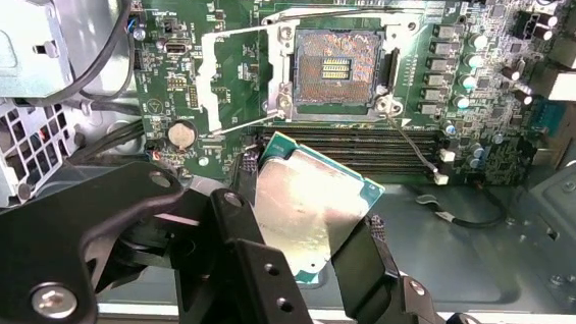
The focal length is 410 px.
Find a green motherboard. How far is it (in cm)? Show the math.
Location: (332, 64)
Endpoints: (137, 82), (529, 82)
Apparent span = 529 − 137 = 392 px
Actual span ≈ 27.9 cm
Distance from the camera = focal length × actual span / apparent span = 410 × 27.9 / 392 = 29.2 cm
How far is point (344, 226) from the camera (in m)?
0.15
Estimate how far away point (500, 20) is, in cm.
26.1
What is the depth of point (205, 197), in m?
0.12
